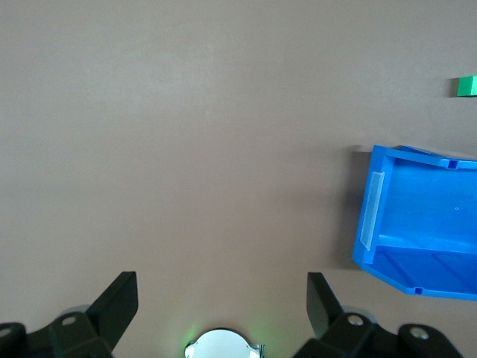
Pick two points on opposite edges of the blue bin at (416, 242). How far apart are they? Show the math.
Actual size ≈ 23.6 cm
Opposite edges: (413, 294), (426, 151)
Size in pixels = √((426 - 413)² + (294 - 151)²) = 144 px
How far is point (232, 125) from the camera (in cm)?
56.8
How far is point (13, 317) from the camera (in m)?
0.715
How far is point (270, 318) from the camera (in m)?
0.666
